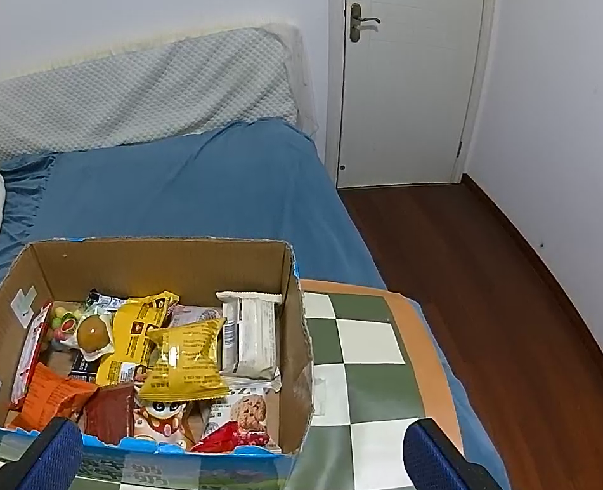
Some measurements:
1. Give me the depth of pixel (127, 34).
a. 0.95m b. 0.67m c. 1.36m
c
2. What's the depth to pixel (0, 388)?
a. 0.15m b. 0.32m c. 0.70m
b
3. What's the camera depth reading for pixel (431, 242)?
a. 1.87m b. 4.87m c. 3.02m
a
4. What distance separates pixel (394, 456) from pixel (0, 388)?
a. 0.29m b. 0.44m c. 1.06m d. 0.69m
b
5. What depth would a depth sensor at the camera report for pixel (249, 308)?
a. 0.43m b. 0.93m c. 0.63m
a
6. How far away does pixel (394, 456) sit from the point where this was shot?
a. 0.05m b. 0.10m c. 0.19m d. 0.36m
d
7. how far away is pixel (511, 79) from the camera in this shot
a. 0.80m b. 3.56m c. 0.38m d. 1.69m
d
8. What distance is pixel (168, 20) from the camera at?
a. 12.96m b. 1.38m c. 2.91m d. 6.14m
b
